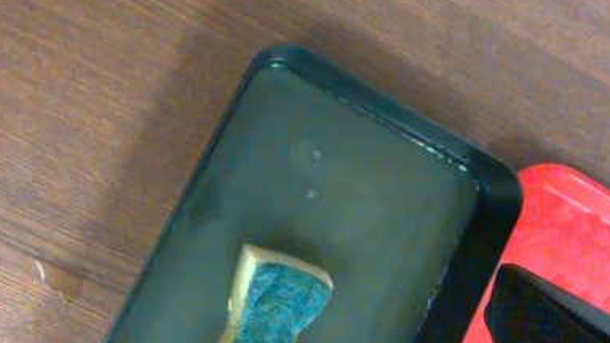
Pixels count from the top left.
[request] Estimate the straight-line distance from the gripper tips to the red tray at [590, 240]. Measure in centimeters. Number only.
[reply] 36.8
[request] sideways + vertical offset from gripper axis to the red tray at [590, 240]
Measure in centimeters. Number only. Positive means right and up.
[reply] 24.8, -16.7
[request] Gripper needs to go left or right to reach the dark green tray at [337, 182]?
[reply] right
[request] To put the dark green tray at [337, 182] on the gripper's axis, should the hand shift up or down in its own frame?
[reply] down
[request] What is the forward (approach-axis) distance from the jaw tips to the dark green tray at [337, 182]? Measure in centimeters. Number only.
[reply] 20.9
